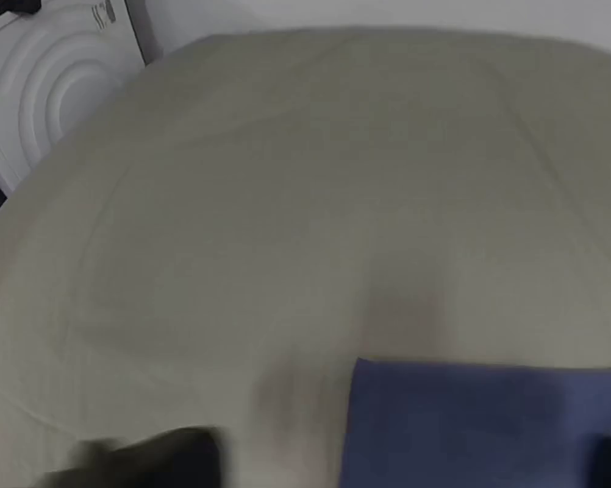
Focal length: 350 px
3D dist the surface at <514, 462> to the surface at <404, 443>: 55 millimeters
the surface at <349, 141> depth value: 321 millimeters
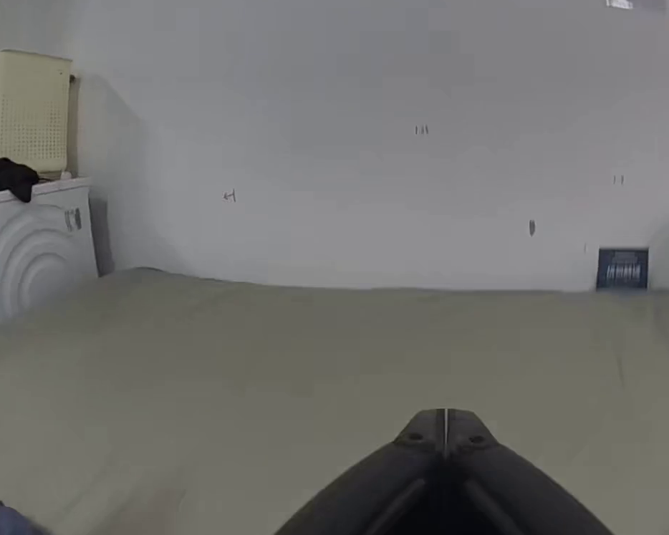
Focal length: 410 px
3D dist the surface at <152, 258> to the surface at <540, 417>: 1435 millimeters
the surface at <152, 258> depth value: 1516 millimeters
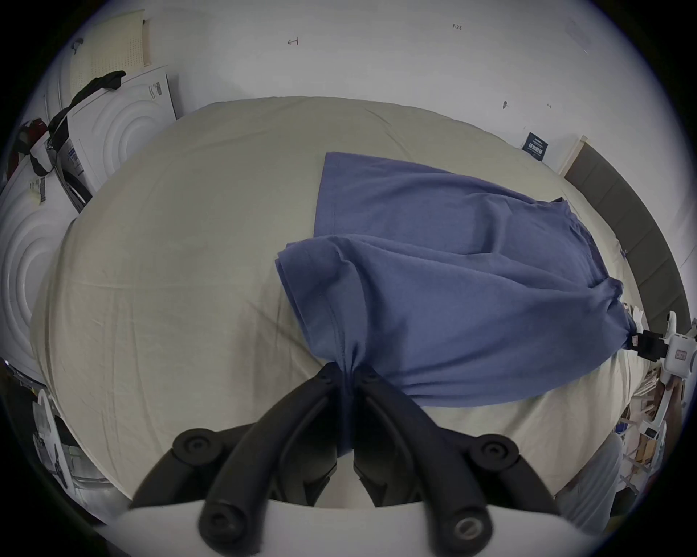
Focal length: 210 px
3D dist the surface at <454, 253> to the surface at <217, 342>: 228 millimeters
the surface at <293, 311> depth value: 143 millimeters
